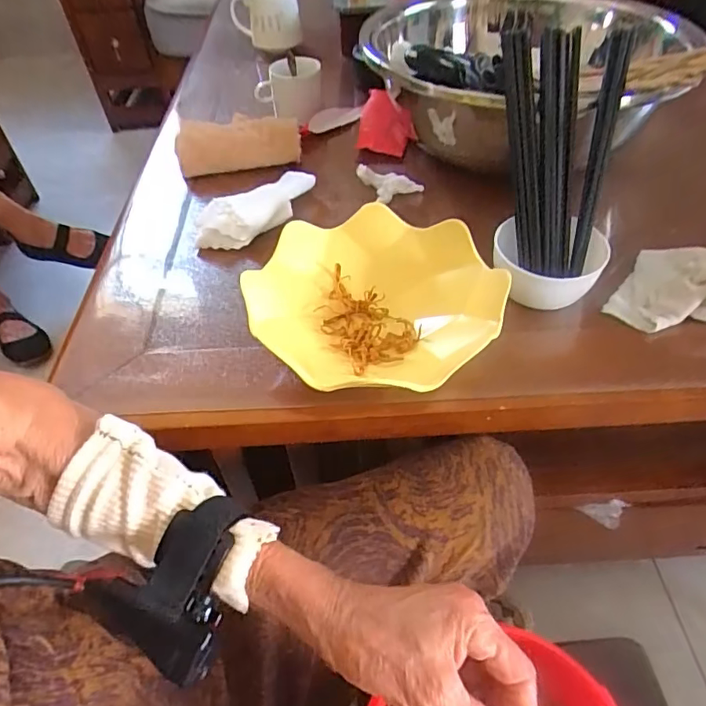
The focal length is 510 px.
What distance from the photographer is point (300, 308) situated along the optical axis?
0.438 metres

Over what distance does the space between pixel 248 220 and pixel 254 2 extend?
0.590 meters

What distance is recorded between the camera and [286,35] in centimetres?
88.9

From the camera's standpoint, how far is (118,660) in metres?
0.284

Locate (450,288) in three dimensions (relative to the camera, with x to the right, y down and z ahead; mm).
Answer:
(84, -56, 442)

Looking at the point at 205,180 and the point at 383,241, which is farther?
the point at 205,180

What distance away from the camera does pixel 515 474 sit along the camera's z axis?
0.404m

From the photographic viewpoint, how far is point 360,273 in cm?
47.8

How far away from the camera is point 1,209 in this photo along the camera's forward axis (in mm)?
1008

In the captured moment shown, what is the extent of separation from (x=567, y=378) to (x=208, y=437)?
12.05 inches

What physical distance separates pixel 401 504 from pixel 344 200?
1.284ft

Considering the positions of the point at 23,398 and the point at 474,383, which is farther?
the point at 474,383

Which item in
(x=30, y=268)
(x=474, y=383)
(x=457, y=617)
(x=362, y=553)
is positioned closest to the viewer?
(x=457, y=617)

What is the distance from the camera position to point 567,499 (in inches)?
22.16

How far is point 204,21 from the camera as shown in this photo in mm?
1606

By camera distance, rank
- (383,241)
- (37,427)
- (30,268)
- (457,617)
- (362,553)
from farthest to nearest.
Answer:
(30,268) > (383,241) > (362,553) > (37,427) > (457,617)

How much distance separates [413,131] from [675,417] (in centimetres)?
43.5

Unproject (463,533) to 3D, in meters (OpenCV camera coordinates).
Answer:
(0.081, 0.132, 0.377)

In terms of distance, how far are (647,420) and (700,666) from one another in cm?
50.3

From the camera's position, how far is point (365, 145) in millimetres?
667

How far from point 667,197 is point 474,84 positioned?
544mm

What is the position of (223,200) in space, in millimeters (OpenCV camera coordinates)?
(-147, -172, 580)

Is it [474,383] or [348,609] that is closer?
[348,609]
